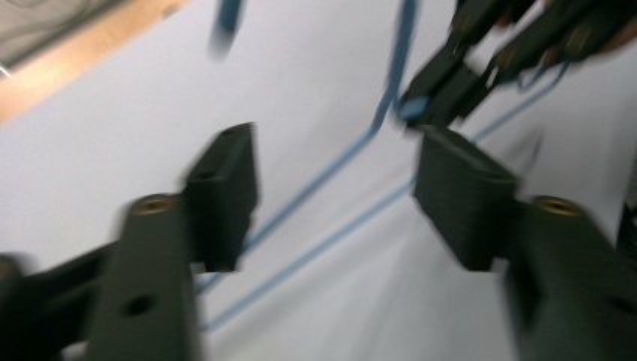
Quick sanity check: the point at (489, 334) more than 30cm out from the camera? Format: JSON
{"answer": false}
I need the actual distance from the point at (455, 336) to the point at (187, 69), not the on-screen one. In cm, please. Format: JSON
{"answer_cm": 34.4}
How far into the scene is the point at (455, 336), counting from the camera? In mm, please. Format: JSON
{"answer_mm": 211}
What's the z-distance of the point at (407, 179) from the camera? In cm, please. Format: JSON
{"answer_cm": 27.2}
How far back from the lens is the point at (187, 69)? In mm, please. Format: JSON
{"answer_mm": 345}
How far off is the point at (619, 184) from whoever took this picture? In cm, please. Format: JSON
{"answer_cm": 26.7}
